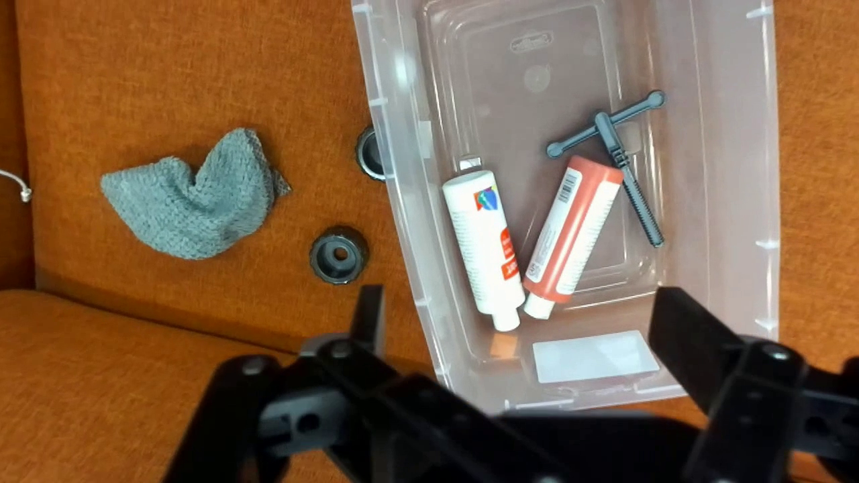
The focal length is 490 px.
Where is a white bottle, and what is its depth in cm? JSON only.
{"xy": [482, 241], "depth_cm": 48.9}
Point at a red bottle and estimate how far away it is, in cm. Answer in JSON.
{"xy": [575, 229], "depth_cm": 46.8}
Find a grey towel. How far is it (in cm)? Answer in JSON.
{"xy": [195, 201], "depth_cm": 48.1}
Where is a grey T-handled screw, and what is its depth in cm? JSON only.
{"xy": [627, 167], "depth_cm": 47.8}
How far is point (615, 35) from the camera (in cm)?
46.7
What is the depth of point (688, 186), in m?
0.453
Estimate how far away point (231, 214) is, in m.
0.483
